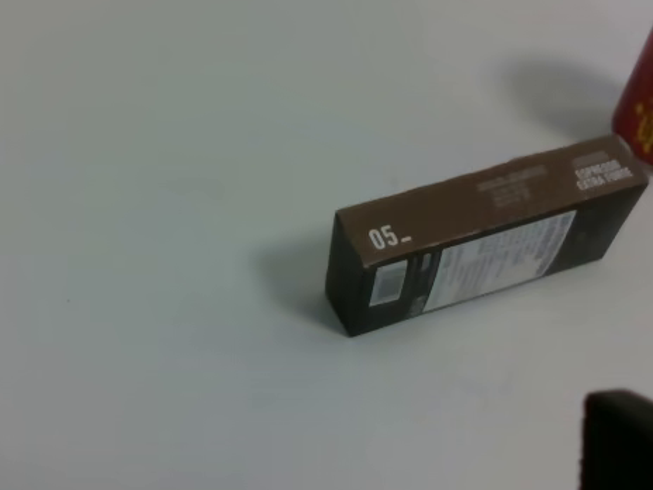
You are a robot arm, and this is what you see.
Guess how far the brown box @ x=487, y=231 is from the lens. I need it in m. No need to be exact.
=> 0.39 m.
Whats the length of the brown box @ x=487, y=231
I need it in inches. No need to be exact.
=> 6 in.
